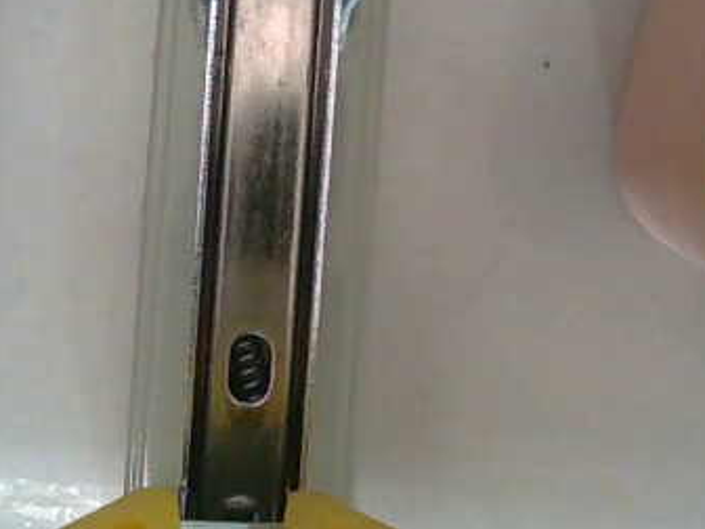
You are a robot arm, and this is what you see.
Prompt: Estimate the distance from the camera to the pink tray at (682, 139).
Response: 0.098 metres

Prompt: How far back from the lens is the spot at pixel (24, 11)?
Response: 0.121 metres

Prompt: distance camera the stapler at (263, 160)
Response: 0.095 metres

Prompt: Can you tell how far the bench at (504, 370) is from the camera?
Response: 0.135 metres

Prompt: how far away is the pink tray at (682, 139) from the stapler at (263, 160)
Response: 0.047 metres

Prompt: Report the depth value at the spot at pixel (1, 360).
Response: 0.128 metres

Prompt: What's the range from the camera to the spot at pixel (494, 397)?
Response: 0.136 metres

